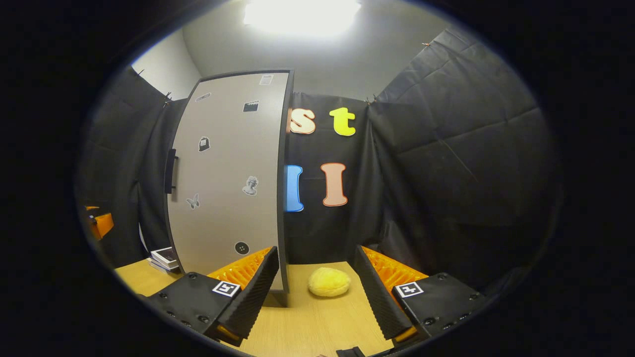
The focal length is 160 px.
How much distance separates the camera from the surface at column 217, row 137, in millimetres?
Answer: 363 millimetres
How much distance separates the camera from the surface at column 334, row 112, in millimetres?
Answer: 1022 millimetres
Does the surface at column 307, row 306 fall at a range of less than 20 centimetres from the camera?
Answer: no
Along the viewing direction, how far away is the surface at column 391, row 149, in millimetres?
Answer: 864 millimetres
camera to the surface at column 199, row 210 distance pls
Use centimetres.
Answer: 35 centimetres
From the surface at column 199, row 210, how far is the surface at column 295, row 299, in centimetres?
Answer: 48 centimetres
